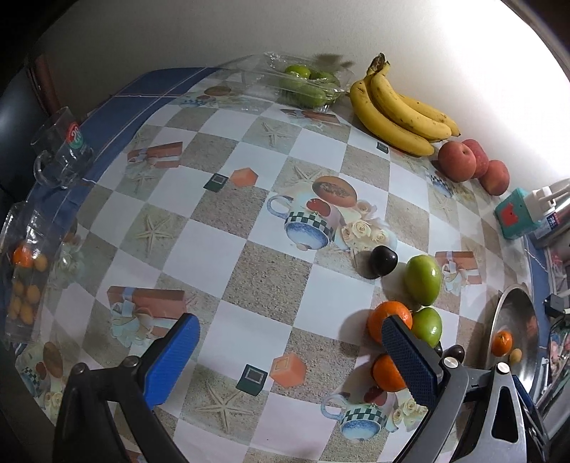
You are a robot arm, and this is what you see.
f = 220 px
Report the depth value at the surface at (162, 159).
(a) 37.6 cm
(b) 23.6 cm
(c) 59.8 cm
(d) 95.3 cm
b
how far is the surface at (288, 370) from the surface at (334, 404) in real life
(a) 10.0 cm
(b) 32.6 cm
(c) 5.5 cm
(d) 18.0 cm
c
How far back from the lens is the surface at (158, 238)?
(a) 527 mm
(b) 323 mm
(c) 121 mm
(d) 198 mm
d
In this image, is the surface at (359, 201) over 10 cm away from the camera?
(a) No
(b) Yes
b
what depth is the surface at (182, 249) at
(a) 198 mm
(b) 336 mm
a
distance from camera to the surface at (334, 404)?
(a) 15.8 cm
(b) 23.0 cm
a
